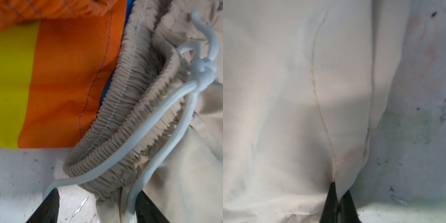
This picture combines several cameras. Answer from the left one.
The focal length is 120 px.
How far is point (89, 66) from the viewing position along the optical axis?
77 mm

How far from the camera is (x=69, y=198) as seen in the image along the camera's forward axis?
0.324ft

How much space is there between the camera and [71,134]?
8.1 centimetres

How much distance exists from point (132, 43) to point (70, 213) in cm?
13.5

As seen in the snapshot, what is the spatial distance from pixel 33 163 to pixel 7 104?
0.046 metres

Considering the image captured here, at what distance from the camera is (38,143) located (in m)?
0.076

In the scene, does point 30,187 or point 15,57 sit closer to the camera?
point 15,57

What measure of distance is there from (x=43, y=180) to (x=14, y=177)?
0.021 metres

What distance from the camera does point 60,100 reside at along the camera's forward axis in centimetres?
7.5

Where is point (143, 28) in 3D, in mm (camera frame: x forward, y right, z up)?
(96, 22, 54)

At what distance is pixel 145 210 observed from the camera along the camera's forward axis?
2.78 inches

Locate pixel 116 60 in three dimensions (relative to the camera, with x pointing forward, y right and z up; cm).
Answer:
(8.6, 0.3, 3.1)

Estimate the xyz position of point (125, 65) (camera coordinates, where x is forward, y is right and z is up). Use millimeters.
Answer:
(88, 9, 29)

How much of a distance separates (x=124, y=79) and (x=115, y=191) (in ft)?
0.239

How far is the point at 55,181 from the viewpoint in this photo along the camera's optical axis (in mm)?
88

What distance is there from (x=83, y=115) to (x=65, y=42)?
4.1 centimetres

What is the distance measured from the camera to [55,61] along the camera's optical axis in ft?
0.222

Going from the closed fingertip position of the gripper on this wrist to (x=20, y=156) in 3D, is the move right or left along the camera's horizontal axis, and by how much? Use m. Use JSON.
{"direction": "left", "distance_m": 0.054}

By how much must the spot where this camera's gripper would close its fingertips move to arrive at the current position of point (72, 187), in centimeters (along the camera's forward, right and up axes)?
(0.9, -2.1, -0.3)

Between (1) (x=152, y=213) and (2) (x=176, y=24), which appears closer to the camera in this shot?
(1) (x=152, y=213)

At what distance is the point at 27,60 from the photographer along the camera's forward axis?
0.062m

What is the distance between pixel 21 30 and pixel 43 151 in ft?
0.240

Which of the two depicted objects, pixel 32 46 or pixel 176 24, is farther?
pixel 176 24

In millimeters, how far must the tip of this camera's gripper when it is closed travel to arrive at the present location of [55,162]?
38
